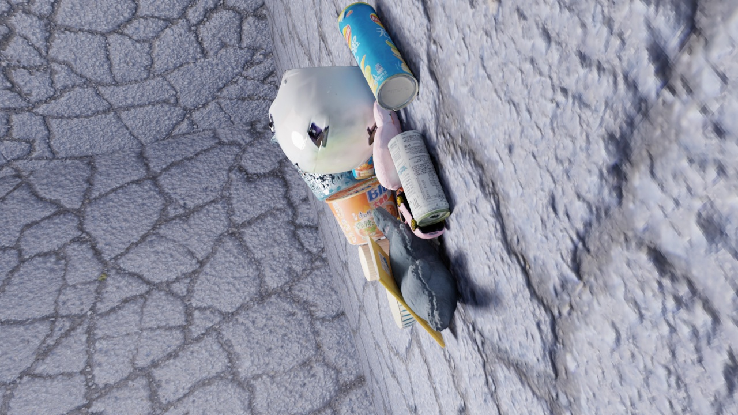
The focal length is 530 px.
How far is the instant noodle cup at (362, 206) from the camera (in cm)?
115.1
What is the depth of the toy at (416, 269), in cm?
89.8
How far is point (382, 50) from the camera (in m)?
0.84
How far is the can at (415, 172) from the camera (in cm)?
84.0
